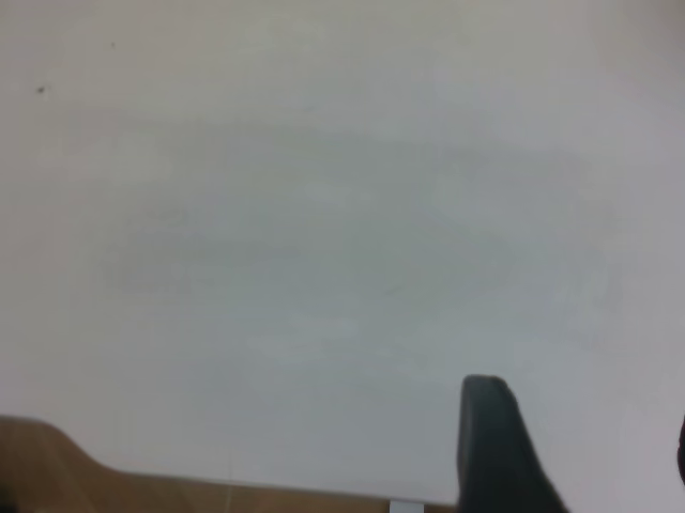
**Question:** Give the depth of pixel (210, 436) relative to the camera.
**Answer:** 39.7cm, roughly.

**Question:** Tell me how far into the scene pixel (46, 448) sits, measured from the camera.
**Answer:** That's 39.0cm.

**Question:** Which one is more distant from the lens: pixel (490, 76) or pixel (611, 298)?
**Answer:** Pixel (490, 76) is further.

**Question:** Calculate the distance from pixel (611, 298) to pixel (648, 405).
**Answer:** About 7.3cm, straight-line.

**Question:** Give the 3D distance separating pixel (46, 448) and pixel (490, 76).
**Answer:** 41.2cm or so.

**Question:** 90cm — is pixel (648, 405) closer than that to the camera? (yes/no)
**Answer:** Yes

